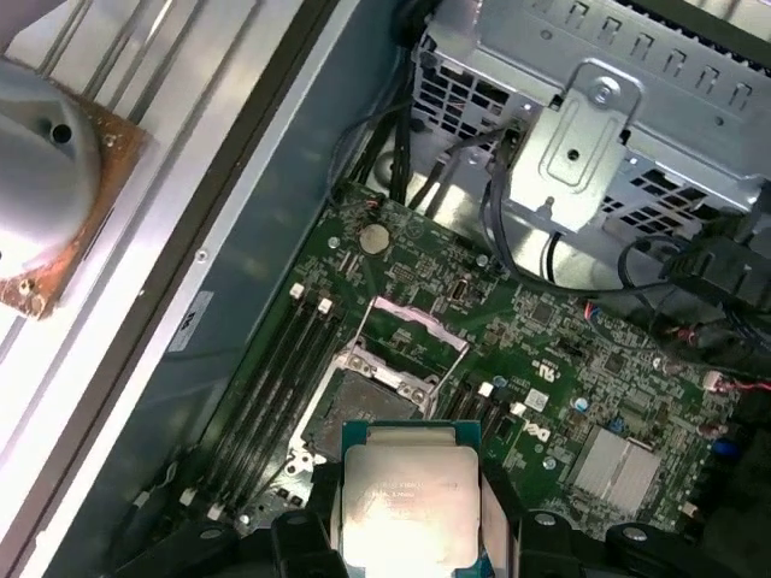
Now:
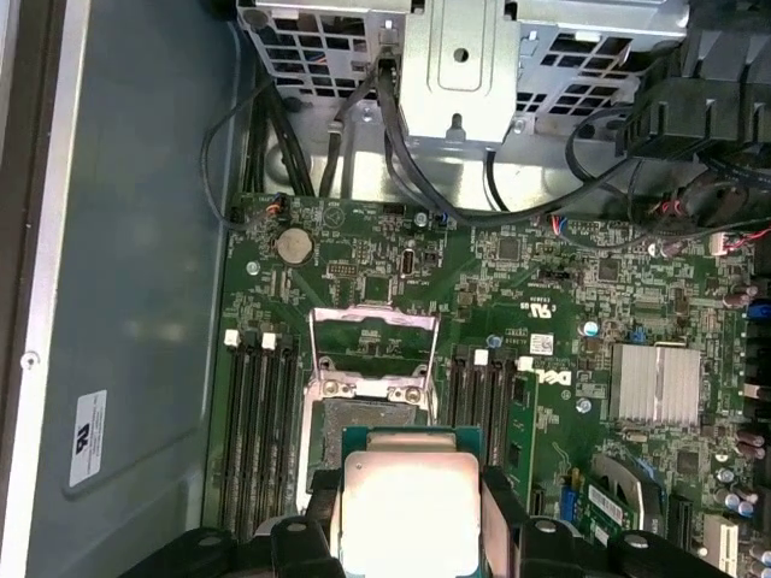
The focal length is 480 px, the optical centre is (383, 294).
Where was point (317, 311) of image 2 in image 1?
[378, 299]
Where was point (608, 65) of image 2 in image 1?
[682, 205]
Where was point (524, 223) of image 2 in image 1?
[563, 298]
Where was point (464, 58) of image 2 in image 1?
[574, 157]
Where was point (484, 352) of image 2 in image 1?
[490, 386]
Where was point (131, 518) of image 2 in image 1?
[179, 395]
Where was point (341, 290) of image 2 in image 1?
[395, 289]
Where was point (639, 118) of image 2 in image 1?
[688, 257]
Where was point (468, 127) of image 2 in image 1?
[555, 210]
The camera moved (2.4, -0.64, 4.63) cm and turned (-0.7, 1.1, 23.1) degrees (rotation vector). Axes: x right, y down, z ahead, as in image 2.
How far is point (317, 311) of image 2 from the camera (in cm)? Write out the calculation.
Same point in image 1: (378, 299)
Lens distortion: small
Corrected for the turn = (378, 299) rotated by (0.7, -1.1, -23.1) degrees = (370, 297)
Parallax in x = 370 − 317 = 53 px
Pixels from centre = 370 − 383 = -13 px
Depth = (focal length × move right − pixels from centre × move ahead) / parallax = (480 × 2.4 − (-13) × 4.63) / 53 = (1152 − (-60.19)) / 53 = 1212.19 / 53 = 22.9 cm
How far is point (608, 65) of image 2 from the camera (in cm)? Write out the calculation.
Same point in image 1: (682, 205)
Lens distortion: small
Corrected for the turn = (682, 205) rotated by (0.7, -1.1, -23.1) degrees = (611, 92)
Parallax in y = 92 − 65 = 27 px
Pixels from centre = 92 − 294 = -202 px
Depth = (focal length × move down − pixels from centre × move ahead) / parallax = (480 × (-0.64) − (-202) × 4.63) / 27 = (-307.2 − (-935.26)) / 27 = 628.06 / 27 = 23.3 cm
